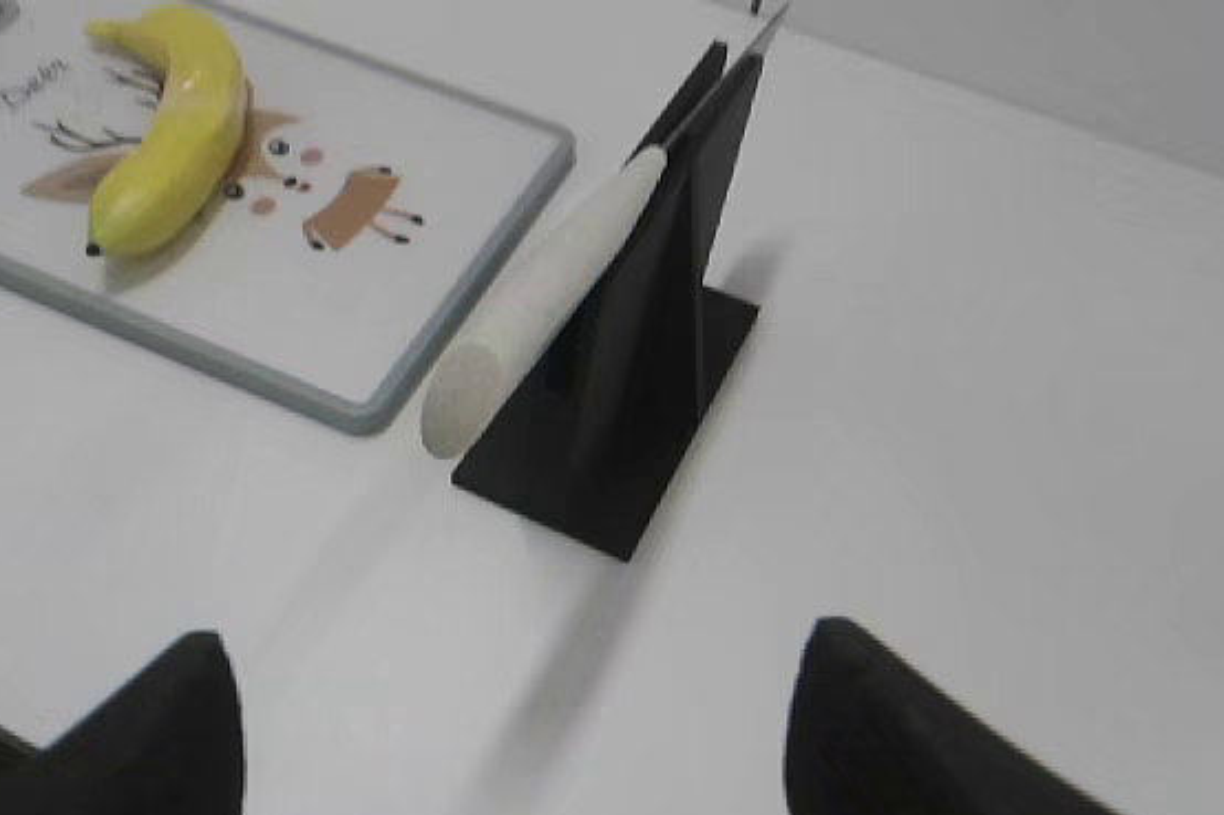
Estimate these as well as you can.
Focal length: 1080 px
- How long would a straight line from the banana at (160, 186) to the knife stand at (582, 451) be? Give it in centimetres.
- The actual distance between the banana at (160, 186) and the knife stand at (582, 451) is close to 22.3 cm.
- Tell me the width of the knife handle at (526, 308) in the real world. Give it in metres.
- In reality, the knife handle at (526, 308) is 0.019 m wide.
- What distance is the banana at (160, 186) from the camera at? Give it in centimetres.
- The banana at (160, 186) lies at roughly 46.2 cm from the camera.
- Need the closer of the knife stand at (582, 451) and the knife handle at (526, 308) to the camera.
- Measured from the camera, the closer of the knife stand at (582, 451) and the knife handle at (526, 308) is the knife handle.
